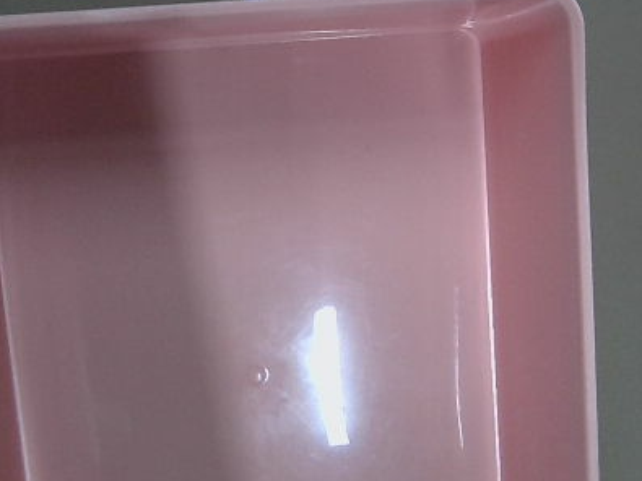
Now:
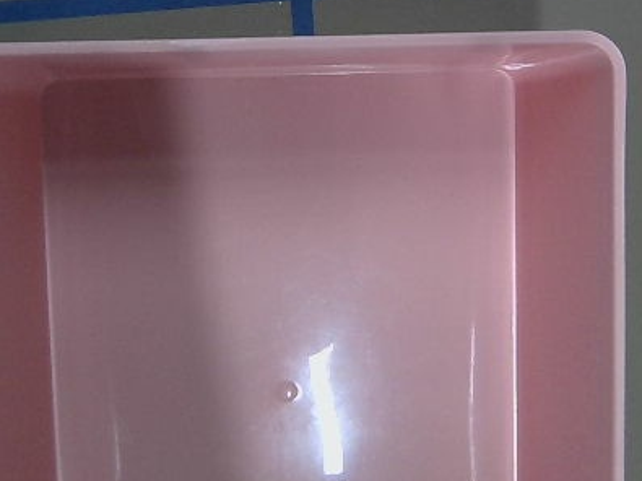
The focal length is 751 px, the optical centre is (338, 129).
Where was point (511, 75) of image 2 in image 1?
[475, 33]
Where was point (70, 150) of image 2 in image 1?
[14, 134]
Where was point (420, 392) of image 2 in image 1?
[394, 370]
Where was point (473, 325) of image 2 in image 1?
[447, 299]
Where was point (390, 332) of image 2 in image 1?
[361, 309]
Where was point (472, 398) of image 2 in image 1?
[449, 374]
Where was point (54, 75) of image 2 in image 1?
out of view
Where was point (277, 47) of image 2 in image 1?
[202, 14]
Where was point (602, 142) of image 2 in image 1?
[563, 101]
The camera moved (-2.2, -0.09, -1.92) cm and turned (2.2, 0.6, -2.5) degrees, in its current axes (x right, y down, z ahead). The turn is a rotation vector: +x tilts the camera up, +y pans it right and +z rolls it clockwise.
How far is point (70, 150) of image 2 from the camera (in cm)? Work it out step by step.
Same point in image 1: (14, 134)
Lens distortion: small
Without the rotation = (14, 134) rotated by (-2.2, -0.6, 2.5) degrees = (4, 149)
Parallax in x = 4 − 70 = -66 px
Pixels from centre = 4 − 338 = -334 px
Depth = (focal length × move right − pixels from centre × move ahead) / parallax = (751 × (-2.2) − (-334) × (-1.92)) / (-66) = (-1652.2 − 641.28) / (-66) = -2293.48 / (-66) = 34.7 cm
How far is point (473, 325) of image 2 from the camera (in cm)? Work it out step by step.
Same point in image 1: (447, 299)
Lens distortion: small
Without the rotation = (447, 299) rotated by (-2.2, -0.6, 2.5) degrees = (432, 334)
Parallax in x = 432 − 473 = -41 px
Pixels from centre = 432 − 338 = 94 px
Depth = (focal length × move right − pixels from centre × move ahead) / parallax = (751 × (-2.2) − 94 × (-1.92)) / (-41) = (-1652.2 − (-180.48)) / (-41) = -1471.72 / (-41) = 35.9 cm
